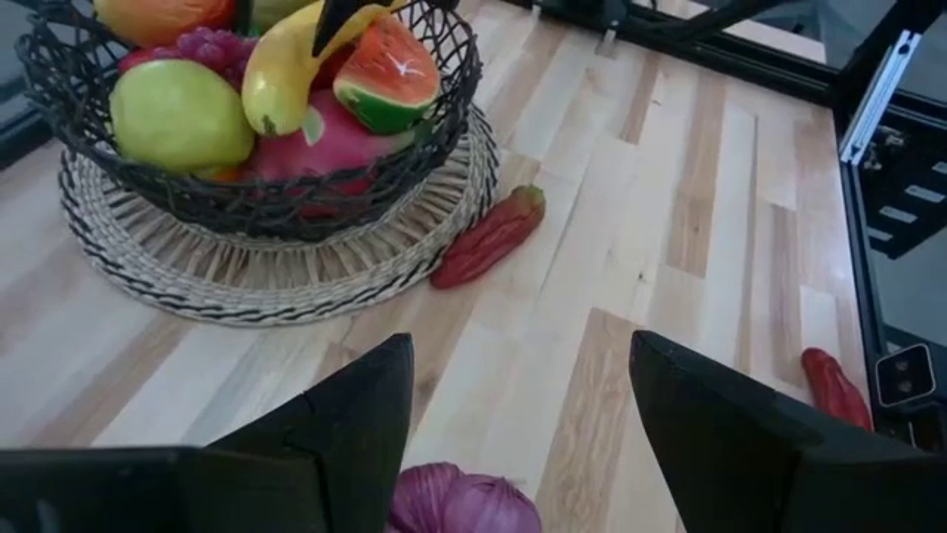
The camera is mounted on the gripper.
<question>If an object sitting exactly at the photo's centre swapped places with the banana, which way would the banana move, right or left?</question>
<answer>right</answer>
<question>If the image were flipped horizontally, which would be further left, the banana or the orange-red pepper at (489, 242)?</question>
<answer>the orange-red pepper</answer>
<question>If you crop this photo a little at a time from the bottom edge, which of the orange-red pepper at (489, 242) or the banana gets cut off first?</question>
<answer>the orange-red pepper</answer>
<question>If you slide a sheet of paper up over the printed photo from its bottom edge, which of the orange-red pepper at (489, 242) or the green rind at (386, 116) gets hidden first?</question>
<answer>the orange-red pepper</answer>
